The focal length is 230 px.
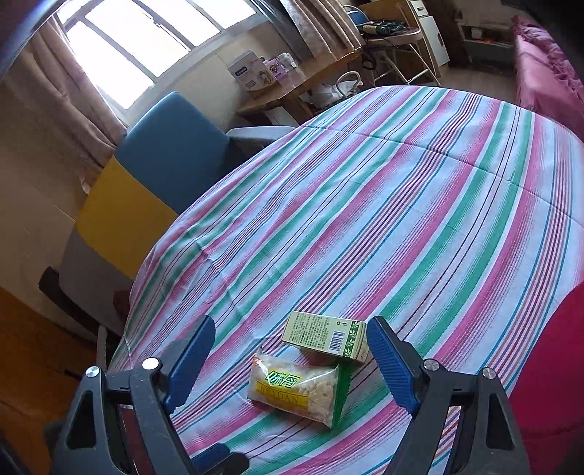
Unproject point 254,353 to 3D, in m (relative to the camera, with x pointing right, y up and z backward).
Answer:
(-0.041, -0.111, -0.237)

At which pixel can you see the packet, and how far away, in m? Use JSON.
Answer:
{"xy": [298, 391], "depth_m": 0.156}

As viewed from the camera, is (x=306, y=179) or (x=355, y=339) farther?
(x=306, y=179)

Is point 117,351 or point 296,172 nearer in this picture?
point 296,172

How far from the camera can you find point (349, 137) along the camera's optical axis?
0.339 meters

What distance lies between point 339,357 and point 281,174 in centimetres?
32.3

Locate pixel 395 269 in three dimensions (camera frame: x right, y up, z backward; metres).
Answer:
(0.098, -0.013, -0.194)

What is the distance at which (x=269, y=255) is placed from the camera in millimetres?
300

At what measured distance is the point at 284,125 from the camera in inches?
43.48

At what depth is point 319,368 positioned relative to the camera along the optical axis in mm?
172

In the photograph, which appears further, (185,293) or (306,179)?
(185,293)

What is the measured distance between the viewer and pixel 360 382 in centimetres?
15.8

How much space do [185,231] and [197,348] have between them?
0.377 metres

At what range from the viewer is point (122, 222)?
2.424 feet

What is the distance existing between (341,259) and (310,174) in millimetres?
172

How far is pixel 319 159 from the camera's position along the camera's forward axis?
35.0cm

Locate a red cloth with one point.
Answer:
(551, 365)

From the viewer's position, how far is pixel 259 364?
195 mm

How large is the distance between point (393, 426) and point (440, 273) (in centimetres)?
13.3

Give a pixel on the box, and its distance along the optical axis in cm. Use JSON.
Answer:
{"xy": [326, 335], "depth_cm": 16.7}
